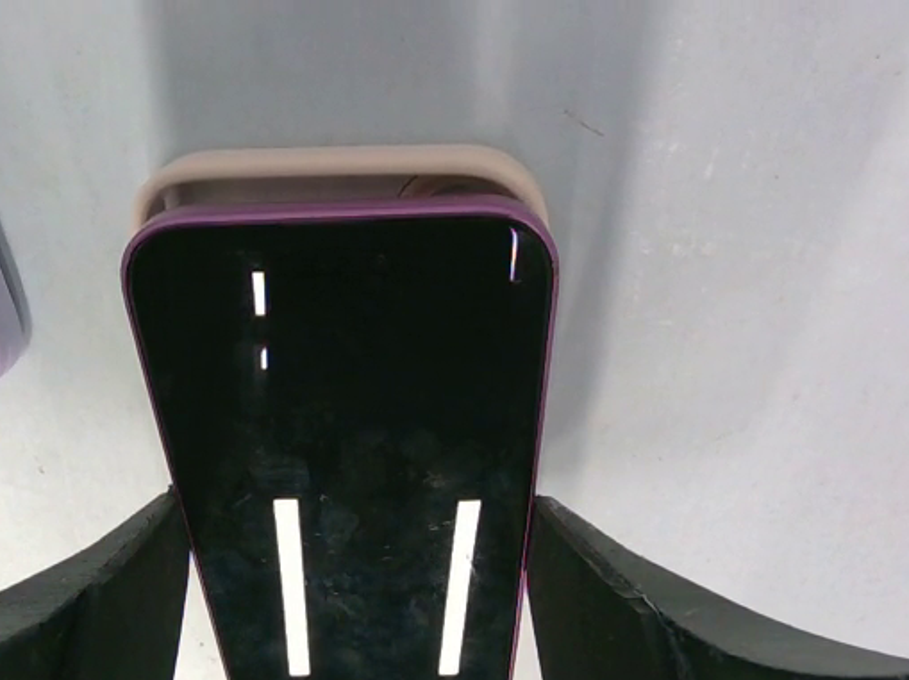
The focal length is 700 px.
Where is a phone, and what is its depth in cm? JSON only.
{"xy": [345, 357], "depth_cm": 11.9}
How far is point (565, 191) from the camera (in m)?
0.12
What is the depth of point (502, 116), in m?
0.12
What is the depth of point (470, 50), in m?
0.11
